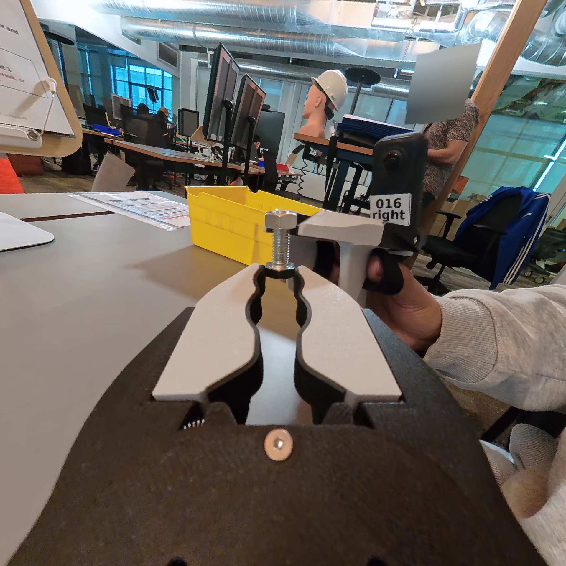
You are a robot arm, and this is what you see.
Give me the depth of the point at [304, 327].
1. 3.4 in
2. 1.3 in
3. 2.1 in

1

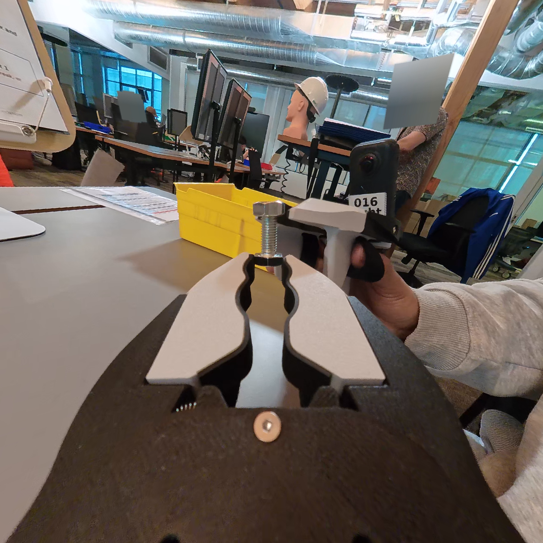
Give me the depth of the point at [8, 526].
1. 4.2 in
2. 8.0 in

1

